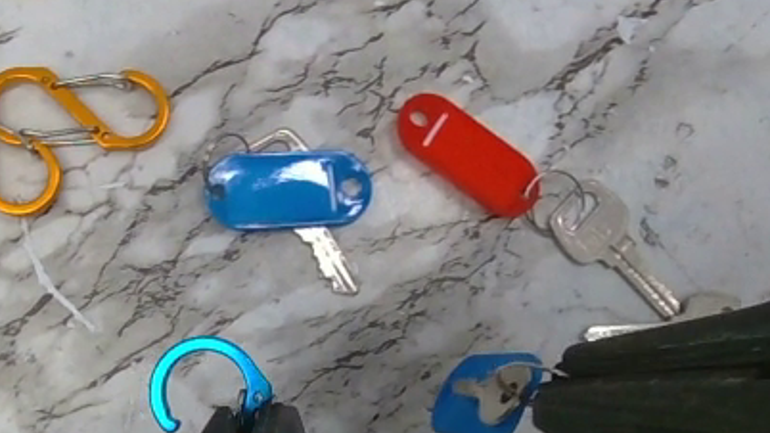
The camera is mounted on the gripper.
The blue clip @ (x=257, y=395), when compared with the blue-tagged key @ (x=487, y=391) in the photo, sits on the left.
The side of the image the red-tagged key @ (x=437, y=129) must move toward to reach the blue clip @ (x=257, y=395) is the left.
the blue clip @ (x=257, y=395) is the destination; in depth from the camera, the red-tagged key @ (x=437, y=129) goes closer
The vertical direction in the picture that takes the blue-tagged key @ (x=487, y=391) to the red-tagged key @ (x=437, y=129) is up.
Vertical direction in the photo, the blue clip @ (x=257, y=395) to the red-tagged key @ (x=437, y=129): up.
